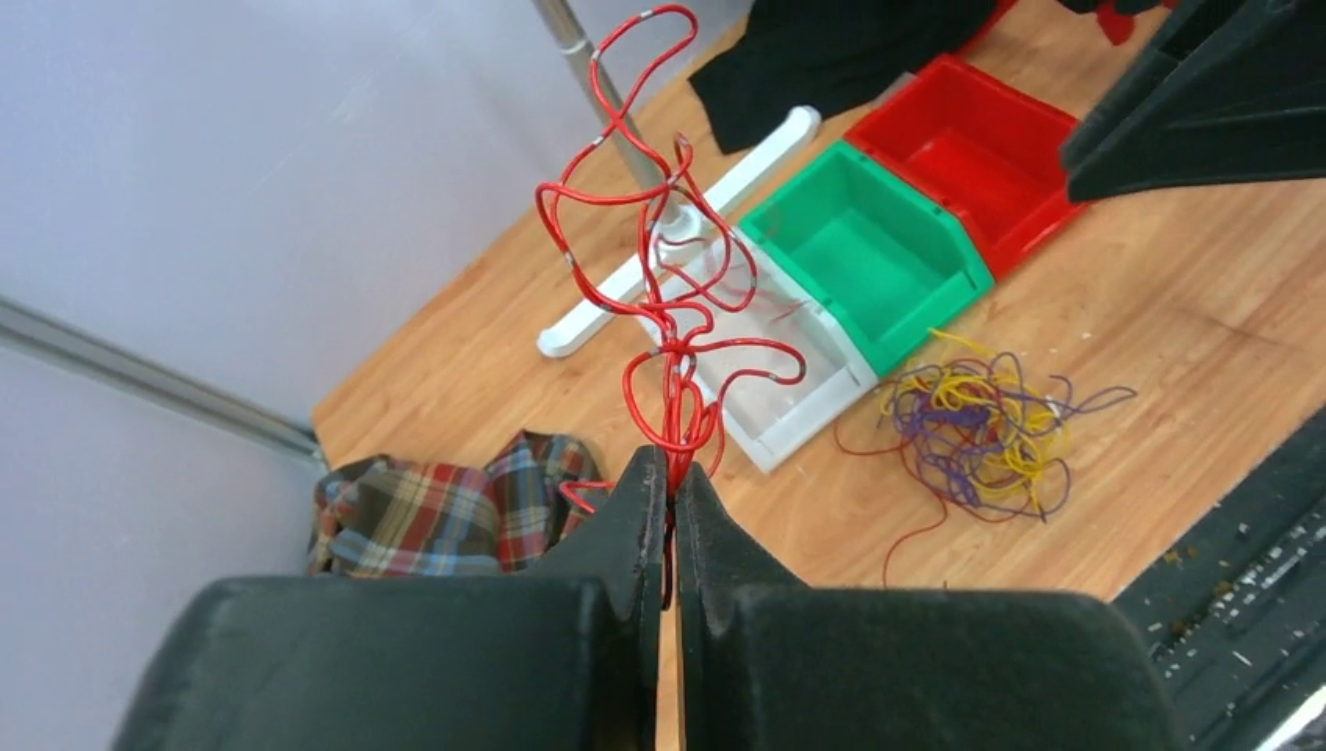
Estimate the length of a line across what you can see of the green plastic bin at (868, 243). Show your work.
True size ≈ 18.3 cm
Opposite edges: (800, 171), (943, 325)
Size in pixels = √((943 - 800)² + (325 - 171)²) = 210 px
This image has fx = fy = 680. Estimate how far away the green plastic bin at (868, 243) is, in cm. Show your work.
Depth = focal length · true size / size in pixels = 680 · 18.3 / 210 = 59.3 cm
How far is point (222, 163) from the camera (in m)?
0.615
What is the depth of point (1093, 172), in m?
0.235
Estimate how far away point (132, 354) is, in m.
0.671
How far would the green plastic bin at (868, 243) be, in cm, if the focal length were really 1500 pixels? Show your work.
Depth = focal length · true size / size in pixels = 1500 · 18.3 / 210 = 130.7 cm
